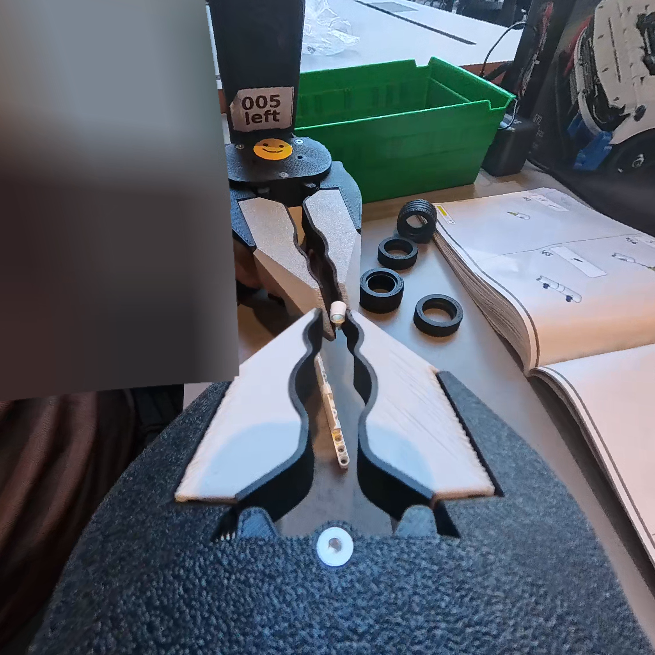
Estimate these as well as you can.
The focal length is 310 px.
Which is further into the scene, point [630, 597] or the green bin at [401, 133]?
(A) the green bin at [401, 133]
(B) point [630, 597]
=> A
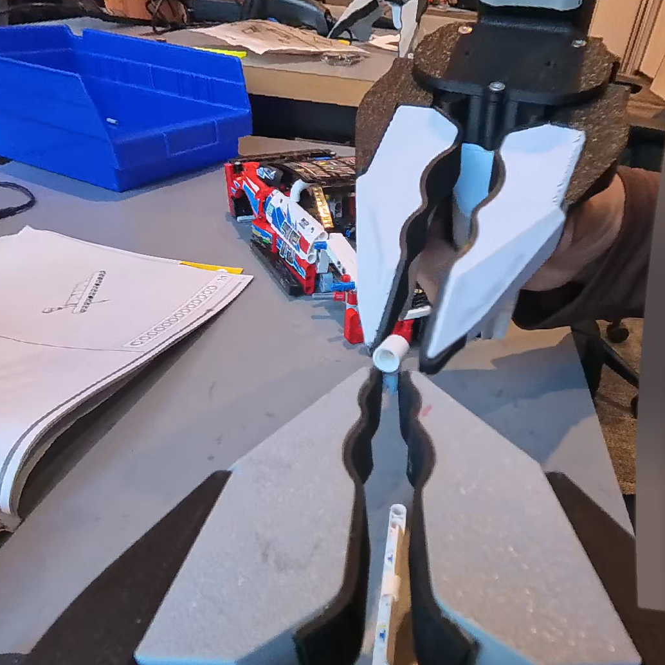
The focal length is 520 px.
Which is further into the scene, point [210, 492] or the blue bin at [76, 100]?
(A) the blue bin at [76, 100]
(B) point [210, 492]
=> A
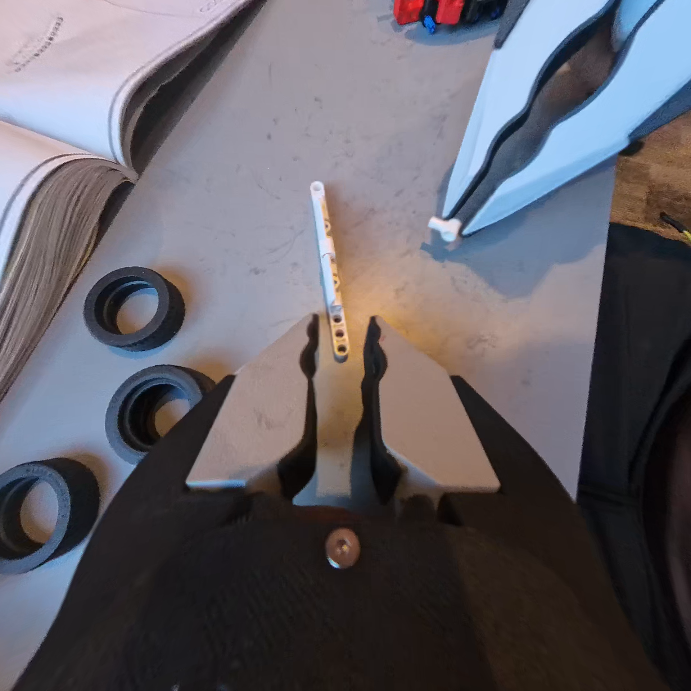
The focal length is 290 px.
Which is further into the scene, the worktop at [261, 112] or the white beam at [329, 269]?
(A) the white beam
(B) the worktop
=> B
